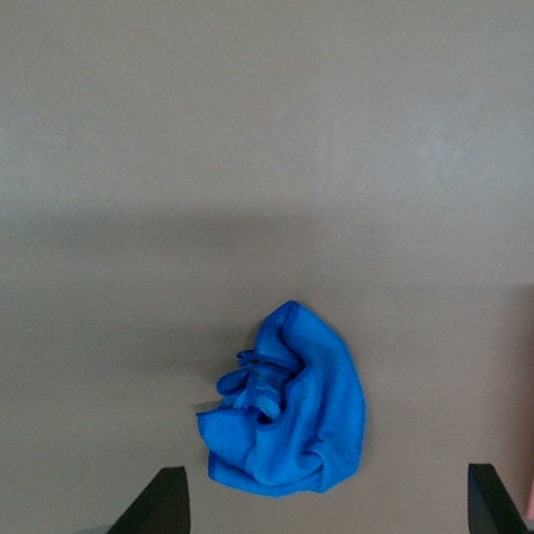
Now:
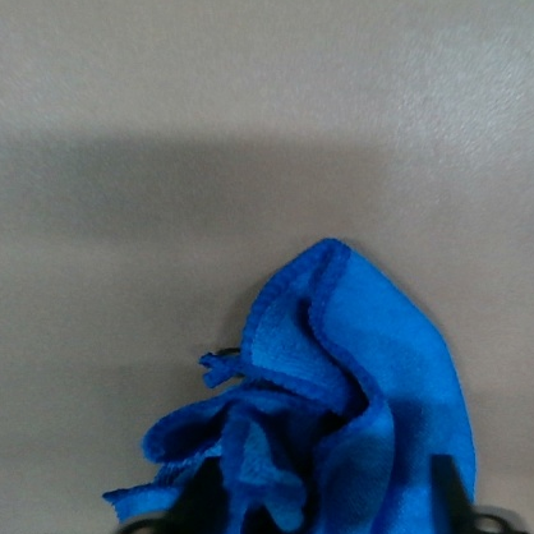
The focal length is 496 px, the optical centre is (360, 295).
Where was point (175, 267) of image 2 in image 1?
[225, 313]
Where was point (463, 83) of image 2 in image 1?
[344, 233]
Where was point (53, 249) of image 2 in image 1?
[172, 307]
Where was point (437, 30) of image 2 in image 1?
[332, 213]
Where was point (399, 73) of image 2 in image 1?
[317, 230]
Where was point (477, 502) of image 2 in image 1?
[370, 423]
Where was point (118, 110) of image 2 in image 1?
[202, 249]
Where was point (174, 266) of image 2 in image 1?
[225, 312]
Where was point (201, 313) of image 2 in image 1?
[236, 333]
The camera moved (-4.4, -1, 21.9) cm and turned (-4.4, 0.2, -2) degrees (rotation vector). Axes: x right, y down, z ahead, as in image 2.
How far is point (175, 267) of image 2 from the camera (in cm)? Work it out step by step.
Match in image 1: (225, 313)
Lens distortion: small
Corrected for the turn = (225, 313) rotated by (4.4, -0.2, 2) degrees = (223, 270)
Disparity in x = 223 - 175 = 48 px
Pixels from centre = 223 - 360 = -137 px
Depth = (focal length * move right - pixels from centre * move ahead) / disparity = (496 * (-4.4) - (-137) * 21.9) / 48 = (-2182.4 - (-3000.3)) / 48 = 817.9 / 48 = 17.0 cm
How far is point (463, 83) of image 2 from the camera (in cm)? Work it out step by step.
Match in image 1: (344, 233)
Lens distortion: small
Corrected for the turn = (344, 233) rotated by (4.4, -0.2, 2) degrees = (345, 193)
Disparity in x = 345 - 463 = -118 px
Pixels from centre = 345 - 360 = -15 px
Depth = (focal length * move right - pixels from centre * move ahead) / disparity = (496 * (-4.4) - (-15) * 21.9) / (-118) = (-2182.4 - (-328.5)) / (-118) = -1853.9 / (-118) = 15.7 cm
